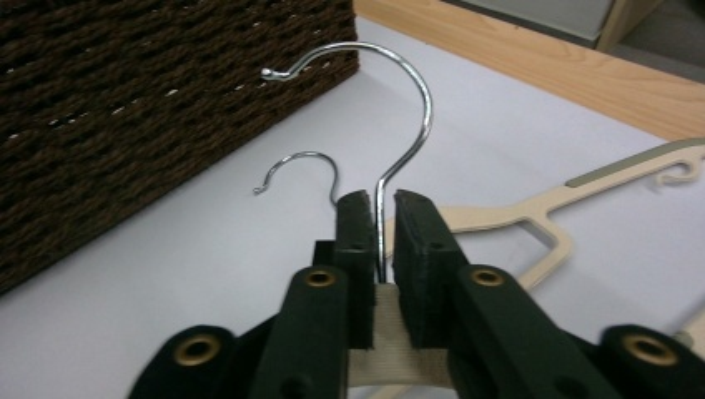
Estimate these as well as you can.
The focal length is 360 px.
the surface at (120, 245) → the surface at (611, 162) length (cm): 28.8
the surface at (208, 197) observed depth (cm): 22.9
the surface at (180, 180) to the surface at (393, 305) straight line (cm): 18.7
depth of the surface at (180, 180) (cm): 23.0
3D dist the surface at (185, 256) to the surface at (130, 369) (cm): 6.0
